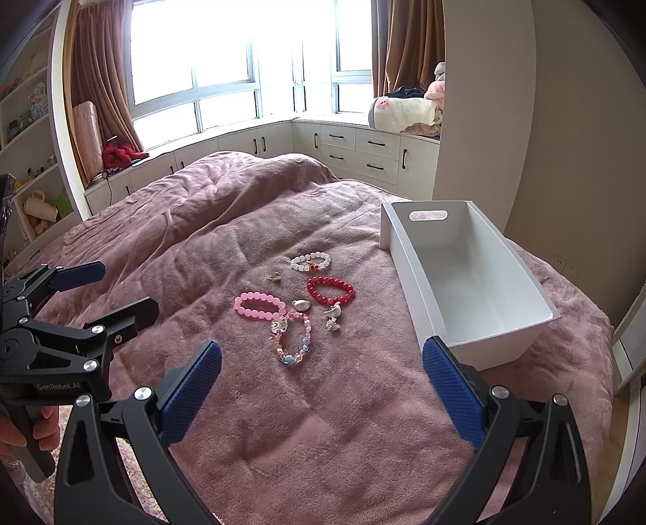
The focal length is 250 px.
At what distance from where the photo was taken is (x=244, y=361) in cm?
30.6

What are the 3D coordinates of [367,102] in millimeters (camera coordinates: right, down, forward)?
(419, -1575, 1953)

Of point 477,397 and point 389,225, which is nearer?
point 477,397

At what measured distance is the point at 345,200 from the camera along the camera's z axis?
2.026 feet

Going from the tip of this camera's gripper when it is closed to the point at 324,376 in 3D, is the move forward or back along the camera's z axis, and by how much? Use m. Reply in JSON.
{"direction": "forward", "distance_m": 0.161}

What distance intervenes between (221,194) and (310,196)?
0.236 m

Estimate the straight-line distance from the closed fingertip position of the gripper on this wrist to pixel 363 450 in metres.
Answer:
0.184

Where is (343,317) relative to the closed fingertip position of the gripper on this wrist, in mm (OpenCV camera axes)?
(30, 37, 237)

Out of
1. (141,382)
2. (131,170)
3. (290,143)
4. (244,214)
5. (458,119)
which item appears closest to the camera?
(141,382)

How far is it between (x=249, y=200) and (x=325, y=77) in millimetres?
2349

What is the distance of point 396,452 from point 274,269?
1.164 feet

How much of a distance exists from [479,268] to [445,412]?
266 mm

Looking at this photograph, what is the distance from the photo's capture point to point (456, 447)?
0.629 ft

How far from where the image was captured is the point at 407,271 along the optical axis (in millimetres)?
335

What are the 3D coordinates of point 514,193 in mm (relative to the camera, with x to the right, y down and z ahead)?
(763, -301, 740)

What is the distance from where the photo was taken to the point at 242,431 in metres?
0.234

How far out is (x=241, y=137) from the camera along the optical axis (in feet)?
5.474

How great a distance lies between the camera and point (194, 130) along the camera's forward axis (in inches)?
73.63

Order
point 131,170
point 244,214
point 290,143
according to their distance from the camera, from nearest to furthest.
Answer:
point 244,214
point 131,170
point 290,143

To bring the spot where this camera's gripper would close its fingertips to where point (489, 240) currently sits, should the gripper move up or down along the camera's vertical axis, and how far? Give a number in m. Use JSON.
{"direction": "up", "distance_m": 0.082}

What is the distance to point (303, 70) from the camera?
2.164m

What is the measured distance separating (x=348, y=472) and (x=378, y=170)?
1.666m

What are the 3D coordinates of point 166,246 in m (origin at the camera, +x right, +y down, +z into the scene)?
(-0.357, -0.051, 0.484)

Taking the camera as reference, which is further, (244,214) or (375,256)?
(244,214)

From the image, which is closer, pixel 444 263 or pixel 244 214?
pixel 444 263

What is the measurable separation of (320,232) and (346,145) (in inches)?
54.88

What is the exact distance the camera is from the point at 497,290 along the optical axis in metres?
0.326
